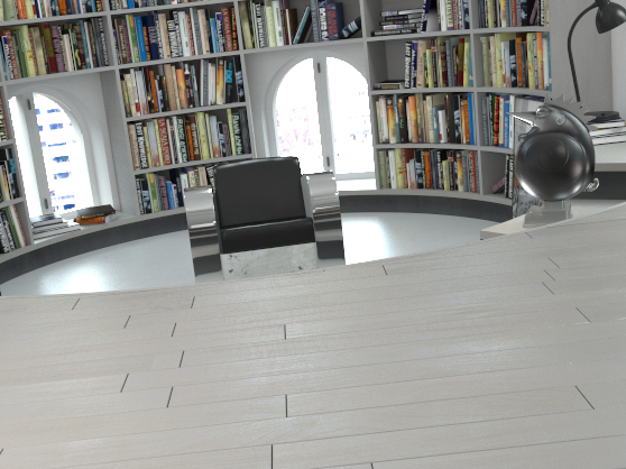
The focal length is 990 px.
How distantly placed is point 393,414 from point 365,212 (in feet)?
17.9

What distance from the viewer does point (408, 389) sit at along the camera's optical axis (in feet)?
7.26

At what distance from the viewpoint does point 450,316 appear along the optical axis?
269 centimetres

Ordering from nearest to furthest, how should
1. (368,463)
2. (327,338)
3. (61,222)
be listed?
1. (368,463)
2. (327,338)
3. (61,222)

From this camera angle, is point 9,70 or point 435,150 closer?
point 9,70

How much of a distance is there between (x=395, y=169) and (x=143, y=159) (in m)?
1.87

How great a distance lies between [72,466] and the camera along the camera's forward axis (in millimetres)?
2001

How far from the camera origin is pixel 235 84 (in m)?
7.75

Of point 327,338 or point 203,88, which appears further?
point 203,88

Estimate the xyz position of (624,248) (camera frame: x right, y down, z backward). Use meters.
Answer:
(0.99, 0.05, -3.18)

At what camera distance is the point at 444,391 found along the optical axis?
219cm

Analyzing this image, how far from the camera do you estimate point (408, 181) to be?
7.33 metres

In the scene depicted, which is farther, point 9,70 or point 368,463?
point 9,70

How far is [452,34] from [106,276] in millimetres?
2807

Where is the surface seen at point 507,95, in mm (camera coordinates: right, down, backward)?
(1258, -894, -6487)

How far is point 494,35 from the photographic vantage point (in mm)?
6671

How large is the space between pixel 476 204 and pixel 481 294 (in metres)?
4.11

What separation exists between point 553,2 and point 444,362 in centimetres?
384

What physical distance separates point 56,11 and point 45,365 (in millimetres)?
4784

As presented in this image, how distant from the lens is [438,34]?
683 cm

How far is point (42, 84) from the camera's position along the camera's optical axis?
7.25 m

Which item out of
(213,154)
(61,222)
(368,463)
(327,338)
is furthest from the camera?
(213,154)

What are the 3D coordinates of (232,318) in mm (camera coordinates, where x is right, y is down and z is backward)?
(-233, 243, -2878)
